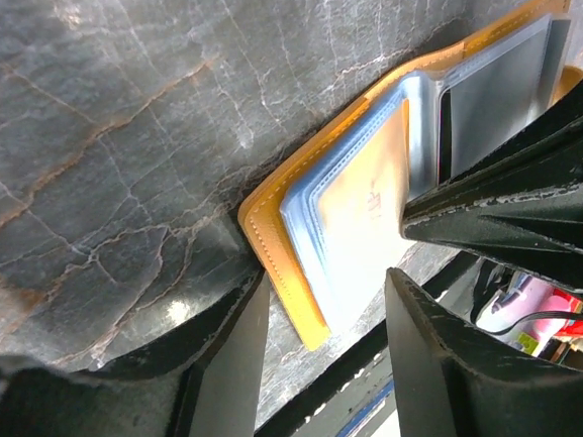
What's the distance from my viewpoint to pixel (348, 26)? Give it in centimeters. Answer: 12.5 cm.
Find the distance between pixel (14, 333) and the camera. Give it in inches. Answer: 4.1 in.
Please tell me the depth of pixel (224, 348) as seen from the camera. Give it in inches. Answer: 3.3 in.
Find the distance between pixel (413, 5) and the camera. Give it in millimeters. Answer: 139 mm.
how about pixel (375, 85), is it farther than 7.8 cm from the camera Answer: Yes.
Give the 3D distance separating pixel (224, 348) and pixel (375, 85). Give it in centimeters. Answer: 10.0 cm.
